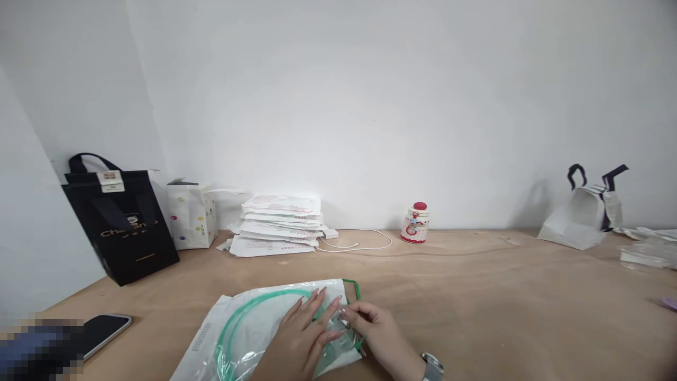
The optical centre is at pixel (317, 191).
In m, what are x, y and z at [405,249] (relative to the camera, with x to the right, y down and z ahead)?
(0.284, 0.248, 0.536)

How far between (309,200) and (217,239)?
37.3 cm

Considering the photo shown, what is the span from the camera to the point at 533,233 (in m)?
0.666

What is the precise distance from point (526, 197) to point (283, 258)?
1.040 meters

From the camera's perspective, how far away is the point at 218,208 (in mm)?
600

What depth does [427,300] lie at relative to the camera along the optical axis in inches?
13.82

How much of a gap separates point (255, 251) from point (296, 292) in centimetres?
22.6

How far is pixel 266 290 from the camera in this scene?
0.328m

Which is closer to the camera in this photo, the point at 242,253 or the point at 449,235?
the point at 242,253

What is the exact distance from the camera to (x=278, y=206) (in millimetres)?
513

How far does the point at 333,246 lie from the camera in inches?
21.76

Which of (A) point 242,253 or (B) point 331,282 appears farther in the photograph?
(A) point 242,253

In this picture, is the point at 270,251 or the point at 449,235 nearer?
the point at 270,251

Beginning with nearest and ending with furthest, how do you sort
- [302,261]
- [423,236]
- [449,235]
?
1. [302,261]
2. [423,236]
3. [449,235]

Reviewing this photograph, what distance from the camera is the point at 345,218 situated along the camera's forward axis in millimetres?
666

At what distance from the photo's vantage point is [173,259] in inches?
17.53

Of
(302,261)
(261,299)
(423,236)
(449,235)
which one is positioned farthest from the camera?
(449,235)

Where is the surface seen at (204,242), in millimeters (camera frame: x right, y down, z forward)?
(-349, 210, 518)

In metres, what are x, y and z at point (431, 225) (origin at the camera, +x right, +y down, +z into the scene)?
(0.477, 0.188, 0.691)

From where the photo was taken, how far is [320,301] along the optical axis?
0.874ft

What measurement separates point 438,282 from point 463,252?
22.5 centimetres

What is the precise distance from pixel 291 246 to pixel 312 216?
0.137 meters

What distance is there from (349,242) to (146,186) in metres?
0.598
